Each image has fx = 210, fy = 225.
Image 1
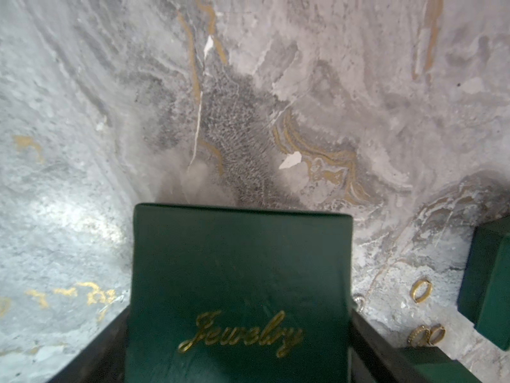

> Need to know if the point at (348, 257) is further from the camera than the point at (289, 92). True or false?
false
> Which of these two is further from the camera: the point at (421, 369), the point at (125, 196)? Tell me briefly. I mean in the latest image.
The point at (421, 369), by depth.
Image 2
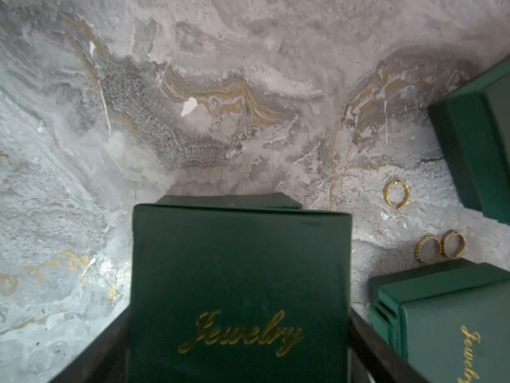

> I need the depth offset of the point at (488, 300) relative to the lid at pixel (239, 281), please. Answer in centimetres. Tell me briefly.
7.7 centimetres farther.
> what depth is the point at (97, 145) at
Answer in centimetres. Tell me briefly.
About 12.5 centimetres.
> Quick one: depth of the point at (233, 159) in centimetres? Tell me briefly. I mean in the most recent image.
Roughly 14.3 centimetres from the viewpoint.
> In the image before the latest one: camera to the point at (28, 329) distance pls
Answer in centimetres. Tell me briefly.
9.8 centimetres or so.
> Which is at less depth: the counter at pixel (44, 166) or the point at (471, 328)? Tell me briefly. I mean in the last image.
Pretty sure it's the counter at pixel (44, 166).
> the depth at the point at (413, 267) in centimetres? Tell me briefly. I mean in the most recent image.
About 18.2 centimetres from the camera.
